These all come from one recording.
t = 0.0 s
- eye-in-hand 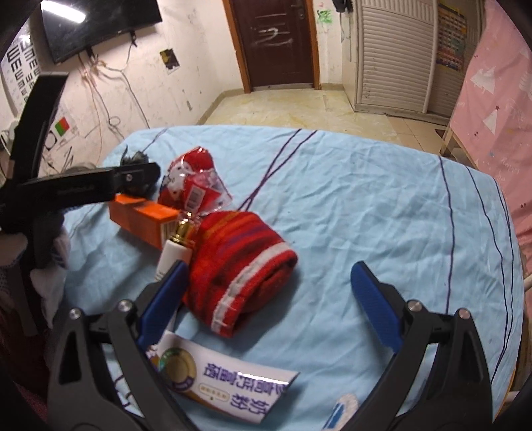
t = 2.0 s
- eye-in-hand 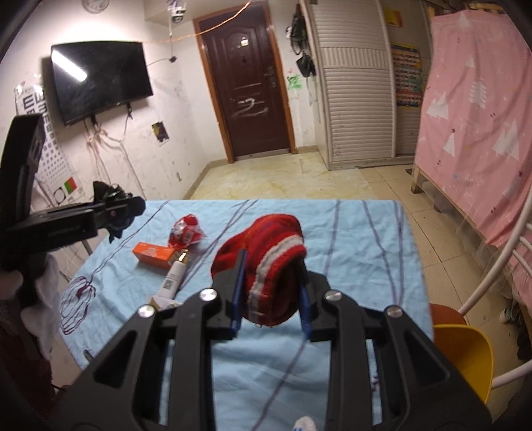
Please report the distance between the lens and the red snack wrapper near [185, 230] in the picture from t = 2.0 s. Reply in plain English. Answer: 11.2 inches, roughly.
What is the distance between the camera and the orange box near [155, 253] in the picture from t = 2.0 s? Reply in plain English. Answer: The orange box near [155, 253] in the picture from t = 2.0 s sits about 10.2 inches away.
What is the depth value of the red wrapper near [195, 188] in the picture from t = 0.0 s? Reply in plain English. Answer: About 5.5 inches.
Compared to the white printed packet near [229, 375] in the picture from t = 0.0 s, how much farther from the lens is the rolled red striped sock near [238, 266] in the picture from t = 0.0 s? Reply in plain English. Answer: 1.3 inches.
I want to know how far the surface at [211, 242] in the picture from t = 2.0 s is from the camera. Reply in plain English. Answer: It's 11.7 inches away.
